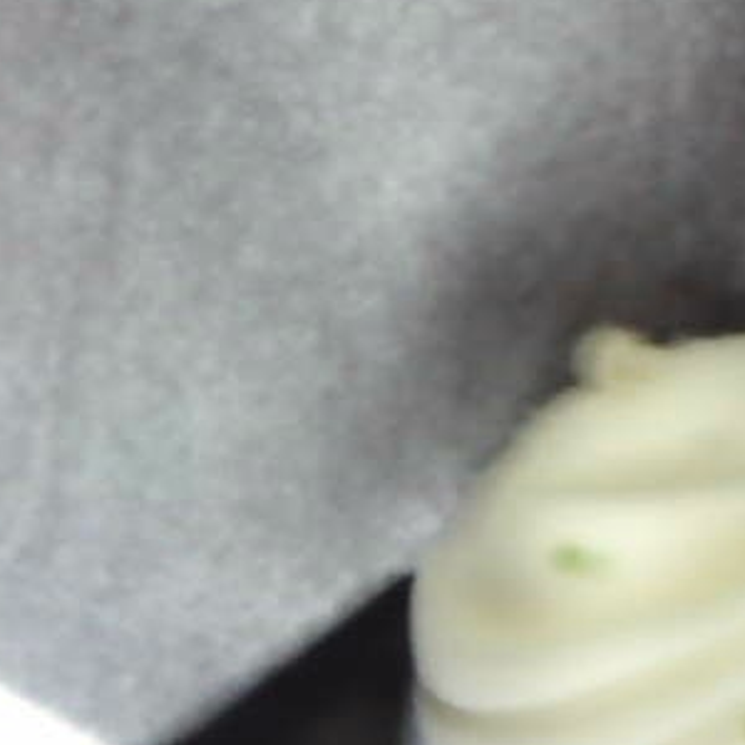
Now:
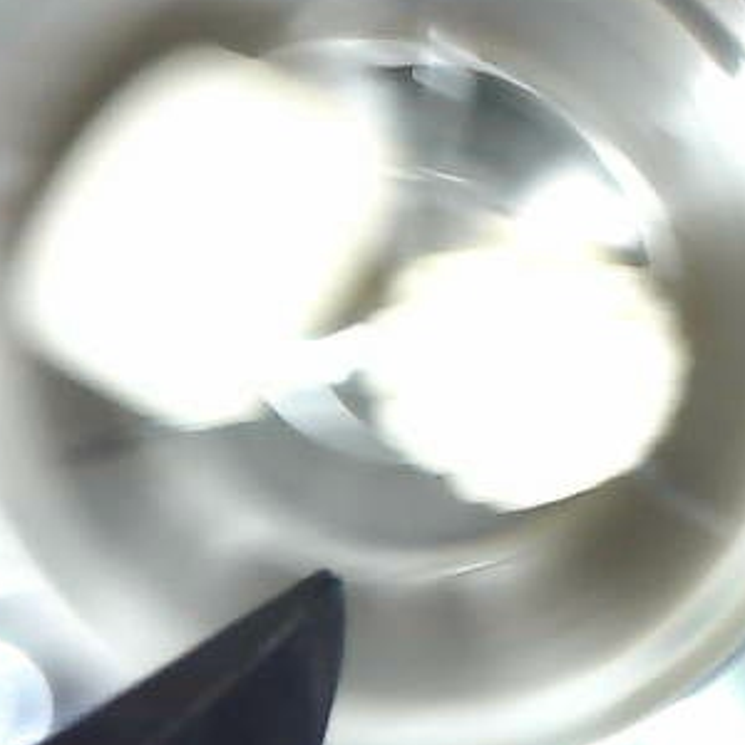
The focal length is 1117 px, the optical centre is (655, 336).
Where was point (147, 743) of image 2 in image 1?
on the gripper
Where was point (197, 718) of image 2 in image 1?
on the gripper
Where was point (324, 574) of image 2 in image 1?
on the gripper
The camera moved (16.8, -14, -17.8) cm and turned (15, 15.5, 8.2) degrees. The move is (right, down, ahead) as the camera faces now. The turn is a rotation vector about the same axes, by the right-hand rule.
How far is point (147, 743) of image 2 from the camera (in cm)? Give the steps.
Match in image 1: it moves with the camera, so can't triangulate
Depth by eye ≈ 8.6 cm
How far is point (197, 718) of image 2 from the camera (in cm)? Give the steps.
Match in image 1: it moves with the camera, so can't triangulate
Depth by eye ≈ 9.0 cm
